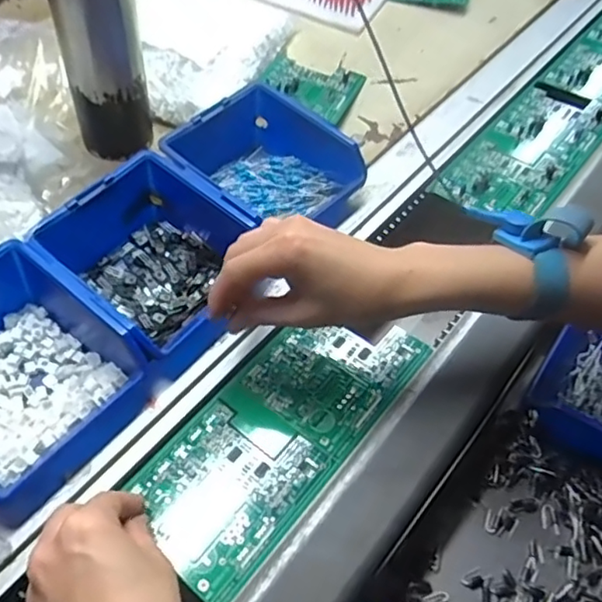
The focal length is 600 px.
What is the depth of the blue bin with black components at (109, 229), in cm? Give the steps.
Opposite edges: (92, 185), (223, 334)
Actual size ≈ 14.6 cm
Size in pixels = √((223 − 92)² + (334 − 185)²) = 198 px
Depth = focal length × actual size / size in pixels = 600 × 14.6 / 198 = 44.2 cm
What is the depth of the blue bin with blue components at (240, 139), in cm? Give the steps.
Opposite edges: (193, 117), (343, 220)
Actual size ≈ 15.3 cm
Size in pixels = √((343 − 193)² + (220 − 117)²) = 182 px
Depth = focal length × actual size / size in pixels = 600 × 15.3 / 182 = 50.4 cm
